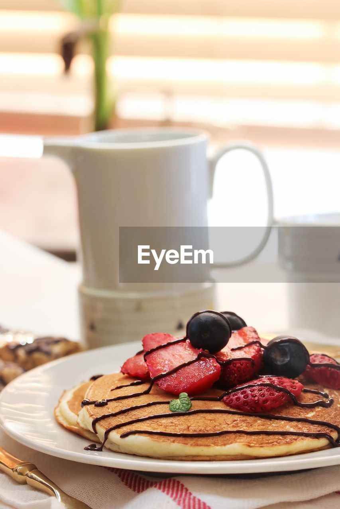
[INFO] the red strawberry located at (263, 394) vs the pitcher handle located at (268, 192) closest: red strawberry
[INFO] the pancake located at (73, 410) depth (millimetres): 430
[INFO] range to pixel (11, 428) (millimetres): 411
[INFO] pixel (321, 239) camera range (millimetres): 508
